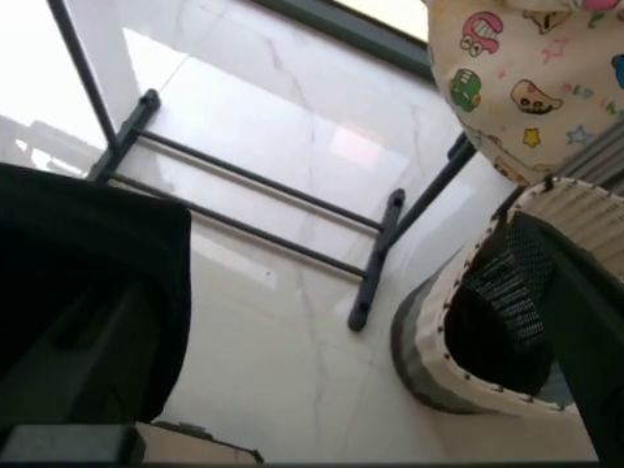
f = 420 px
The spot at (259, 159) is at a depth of 77 cm.
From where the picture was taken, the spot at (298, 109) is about 80 cm away.
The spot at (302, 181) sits 76 cm from the camera.
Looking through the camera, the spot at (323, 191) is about 76 cm away.
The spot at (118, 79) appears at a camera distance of 77 cm.
